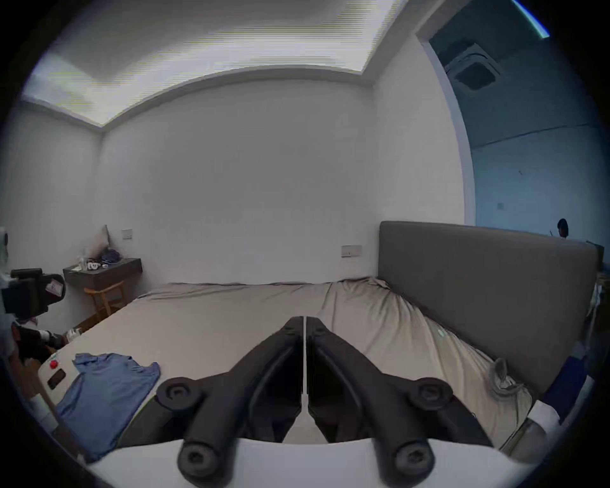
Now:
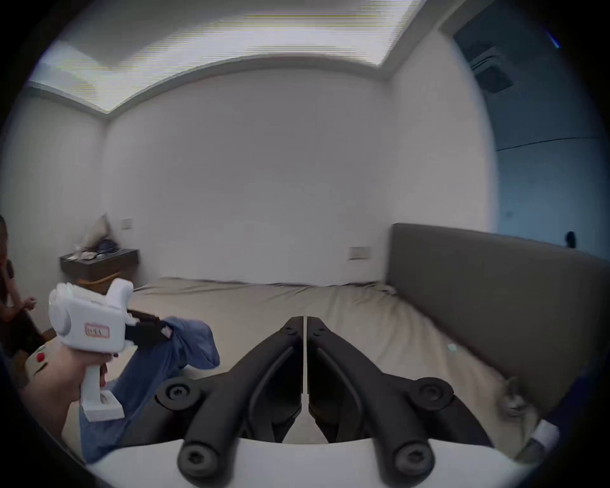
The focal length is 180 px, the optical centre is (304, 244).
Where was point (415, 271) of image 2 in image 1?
[403, 265]
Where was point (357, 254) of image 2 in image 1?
[348, 252]
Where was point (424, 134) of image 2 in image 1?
[406, 136]
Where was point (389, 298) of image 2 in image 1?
[380, 291]
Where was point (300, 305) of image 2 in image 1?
[296, 302]
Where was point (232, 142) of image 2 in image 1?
[225, 153]
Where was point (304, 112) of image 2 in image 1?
[292, 121]
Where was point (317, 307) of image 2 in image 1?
[312, 303]
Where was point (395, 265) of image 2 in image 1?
[384, 261]
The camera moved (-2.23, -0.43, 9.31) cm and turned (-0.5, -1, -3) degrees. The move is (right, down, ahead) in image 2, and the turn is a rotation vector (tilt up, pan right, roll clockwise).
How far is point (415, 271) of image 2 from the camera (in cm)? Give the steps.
Match in image 1: (403, 265)
Lens distortion: too large to triangulate
Depth ~ 98.9 cm
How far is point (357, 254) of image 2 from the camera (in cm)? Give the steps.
Match in image 1: (348, 252)
Lens distortion: small
Corrected for the turn = (348, 252) rotated by (0.5, 1, 3) degrees = (351, 253)
Parallax in x = 351 - 357 = -6 px, too small to triangulate
Depth ~ 137.0 cm
